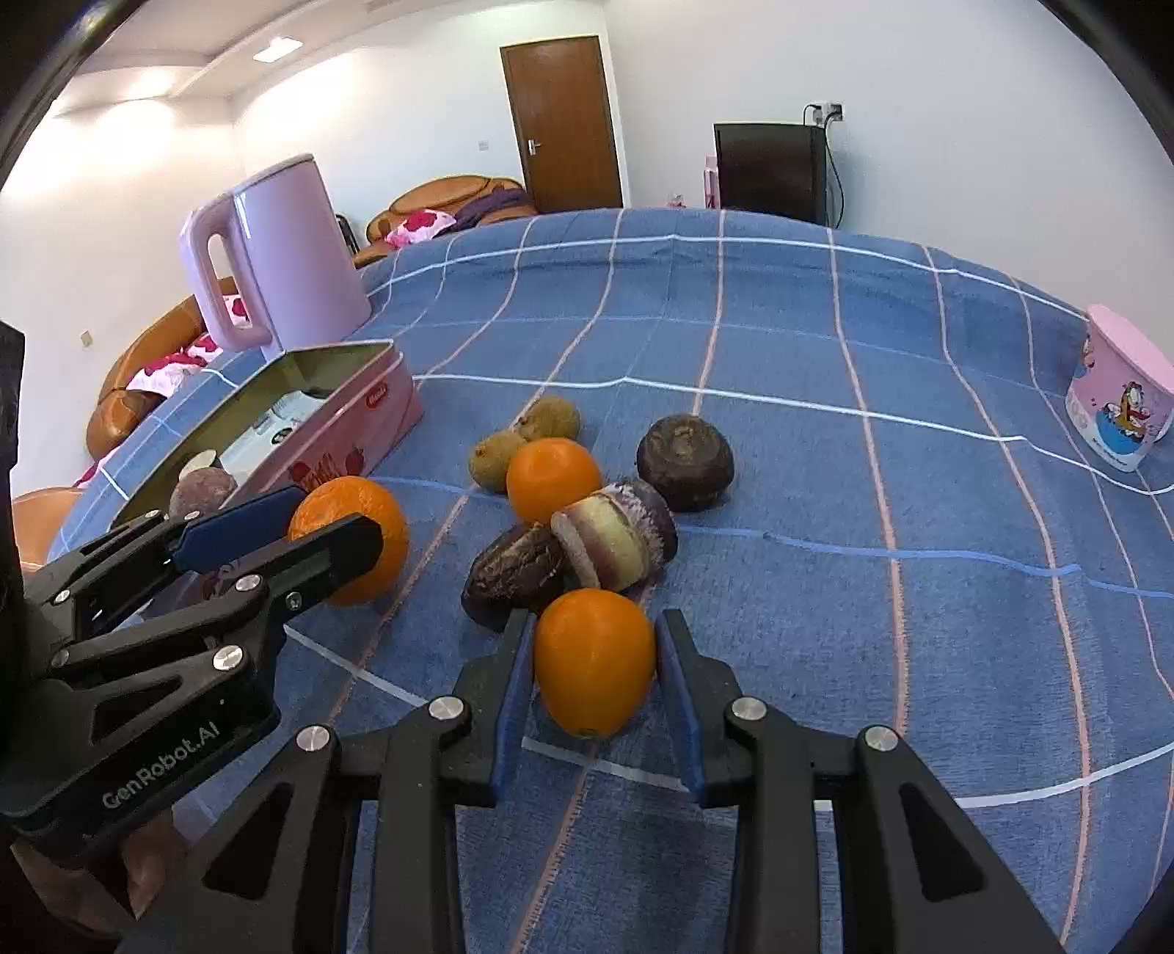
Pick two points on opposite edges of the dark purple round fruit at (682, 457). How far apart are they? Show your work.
True size ≈ 3.9 cm
Edge pixels: (652, 425), (719, 496)
Size in pixels = √((719 - 652)² + (496 - 425)²) = 98 px
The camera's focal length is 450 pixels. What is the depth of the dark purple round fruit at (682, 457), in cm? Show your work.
Distance = focal length · true size / size in pixels = 450 · 3.9 / 98 = 17.9 cm
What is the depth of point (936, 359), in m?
0.23
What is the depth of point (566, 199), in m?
3.49
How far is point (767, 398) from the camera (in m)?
0.22
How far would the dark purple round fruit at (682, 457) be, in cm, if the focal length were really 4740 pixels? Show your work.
Distance = focal length · true size / size in pixels = 4740 · 3.9 / 98 = 188.6 cm
